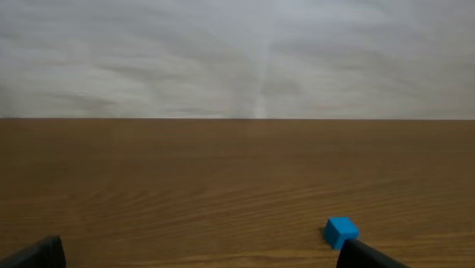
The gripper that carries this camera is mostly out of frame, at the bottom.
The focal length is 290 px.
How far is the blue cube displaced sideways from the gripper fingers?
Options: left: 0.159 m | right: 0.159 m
right: 0.159 m
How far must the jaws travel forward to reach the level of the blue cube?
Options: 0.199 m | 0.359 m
0.199 m
